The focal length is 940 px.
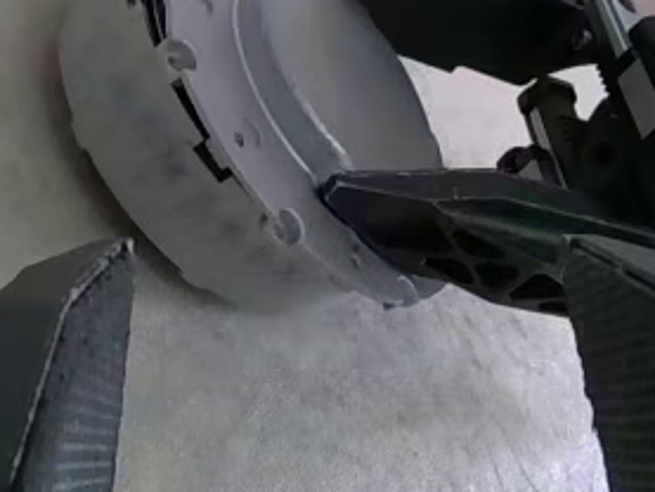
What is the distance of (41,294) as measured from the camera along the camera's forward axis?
0.091 meters

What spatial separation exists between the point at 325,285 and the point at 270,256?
1.4 centimetres

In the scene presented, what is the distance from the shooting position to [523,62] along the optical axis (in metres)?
0.235

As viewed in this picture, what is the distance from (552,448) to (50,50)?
0.547 ft

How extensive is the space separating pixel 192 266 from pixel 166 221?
0.010m

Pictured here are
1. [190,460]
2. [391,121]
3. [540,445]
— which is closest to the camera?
[190,460]

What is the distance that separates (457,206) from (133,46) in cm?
6.4

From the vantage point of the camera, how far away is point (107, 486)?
107mm

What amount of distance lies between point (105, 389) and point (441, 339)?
0.469ft

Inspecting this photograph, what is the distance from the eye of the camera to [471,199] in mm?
170

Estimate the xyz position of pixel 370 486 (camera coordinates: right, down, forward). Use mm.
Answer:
(8, 48, 192)

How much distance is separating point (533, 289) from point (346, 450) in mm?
49

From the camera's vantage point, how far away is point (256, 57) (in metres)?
0.173

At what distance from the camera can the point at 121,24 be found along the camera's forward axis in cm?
16.1

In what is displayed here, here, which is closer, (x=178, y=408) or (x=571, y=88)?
(x=178, y=408)

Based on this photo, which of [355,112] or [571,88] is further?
[571,88]

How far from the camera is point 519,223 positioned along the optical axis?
0.565 feet

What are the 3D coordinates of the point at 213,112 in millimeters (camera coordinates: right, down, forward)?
(-19, -23, 157)

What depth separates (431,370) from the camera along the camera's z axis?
22.9 centimetres

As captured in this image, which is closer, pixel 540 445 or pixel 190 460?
pixel 190 460

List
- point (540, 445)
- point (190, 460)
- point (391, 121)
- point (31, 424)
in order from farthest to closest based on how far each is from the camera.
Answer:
point (540, 445), point (391, 121), point (190, 460), point (31, 424)

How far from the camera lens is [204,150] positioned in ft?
0.509

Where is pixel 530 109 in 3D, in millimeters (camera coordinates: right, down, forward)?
(49, -34, 232)
